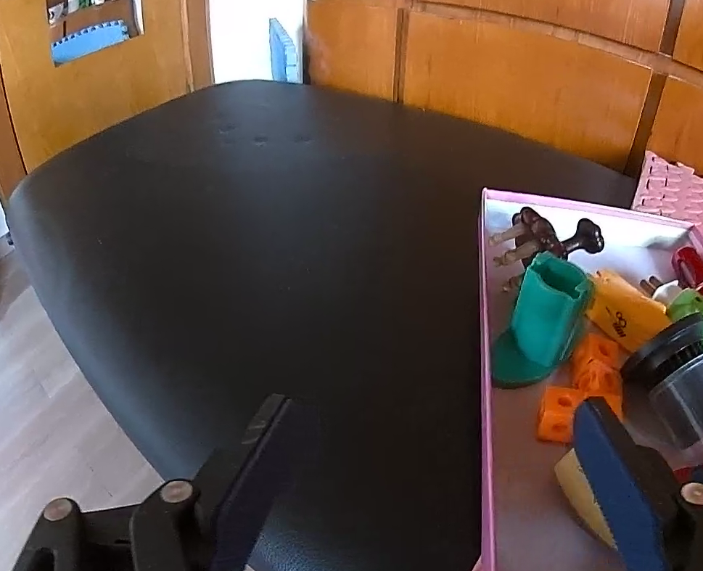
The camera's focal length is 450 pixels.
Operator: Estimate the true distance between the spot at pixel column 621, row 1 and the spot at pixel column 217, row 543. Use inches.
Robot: ~24.2 inches
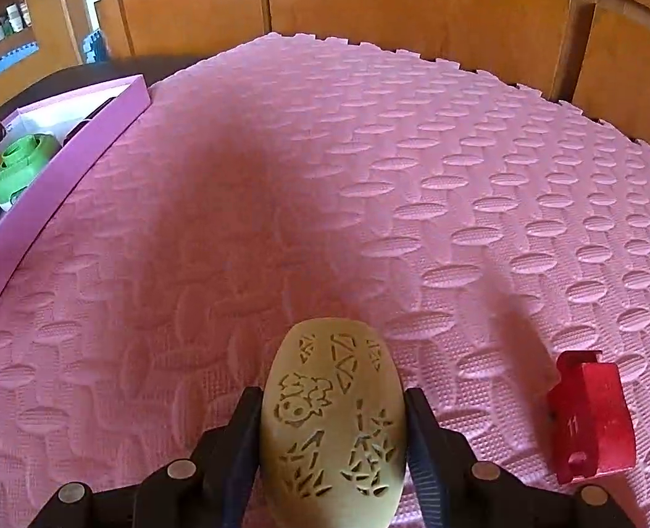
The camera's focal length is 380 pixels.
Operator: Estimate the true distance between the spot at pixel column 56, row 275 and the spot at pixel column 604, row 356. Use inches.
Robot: ~10.7 inches
